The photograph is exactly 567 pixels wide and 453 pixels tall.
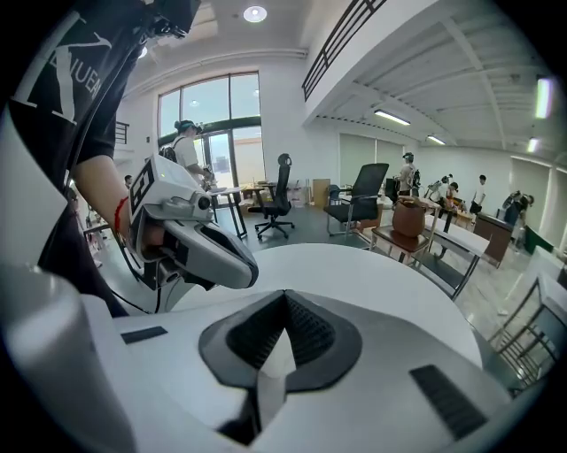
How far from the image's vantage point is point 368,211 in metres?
1.28

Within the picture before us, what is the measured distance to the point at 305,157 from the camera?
3.89 m

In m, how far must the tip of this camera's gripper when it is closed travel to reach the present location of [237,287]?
0.04

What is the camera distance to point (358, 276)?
9.89 inches

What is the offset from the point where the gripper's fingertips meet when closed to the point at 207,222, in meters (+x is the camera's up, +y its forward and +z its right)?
(0.056, 0.075, -0.107)

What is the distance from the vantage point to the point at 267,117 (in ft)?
11.03

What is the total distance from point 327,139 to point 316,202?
2082 millimetres

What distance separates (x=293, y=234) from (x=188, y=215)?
1951 mm

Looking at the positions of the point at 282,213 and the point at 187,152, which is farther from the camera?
the point at 282,213

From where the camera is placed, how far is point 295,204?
3.72 meters

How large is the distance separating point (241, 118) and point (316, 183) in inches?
124.27

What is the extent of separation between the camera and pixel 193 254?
10.9cm

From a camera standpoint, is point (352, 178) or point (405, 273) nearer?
point (405, 273)

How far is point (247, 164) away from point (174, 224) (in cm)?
441.7

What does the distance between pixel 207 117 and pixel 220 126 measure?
548 mm

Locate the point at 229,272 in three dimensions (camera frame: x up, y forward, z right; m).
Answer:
(-0.044, 0.113, -0.050)

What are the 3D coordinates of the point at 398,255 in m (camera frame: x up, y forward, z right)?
(-0.375, 1.331, 1.387)

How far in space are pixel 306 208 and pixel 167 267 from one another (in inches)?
144.53

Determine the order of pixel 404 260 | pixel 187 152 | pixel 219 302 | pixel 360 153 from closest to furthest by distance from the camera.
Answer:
pixel 219 302 < pixel 187 152 < pixel 404 260 < pixel 360 153

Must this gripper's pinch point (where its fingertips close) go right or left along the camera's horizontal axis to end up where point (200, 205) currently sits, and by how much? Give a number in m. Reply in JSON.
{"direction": "left", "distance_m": 0.109}

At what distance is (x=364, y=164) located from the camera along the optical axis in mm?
4146

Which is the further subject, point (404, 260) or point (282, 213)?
point (282, 213)

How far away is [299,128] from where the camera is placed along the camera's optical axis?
140.41 inches

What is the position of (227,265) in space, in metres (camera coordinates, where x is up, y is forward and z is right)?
(-0.037, 0.112, -0.052)

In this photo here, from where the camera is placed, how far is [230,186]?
13.450ft

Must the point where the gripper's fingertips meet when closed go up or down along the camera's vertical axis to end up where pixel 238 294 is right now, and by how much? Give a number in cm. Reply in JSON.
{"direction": "down", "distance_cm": 7.4}

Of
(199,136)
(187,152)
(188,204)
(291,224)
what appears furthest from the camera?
(199,136)
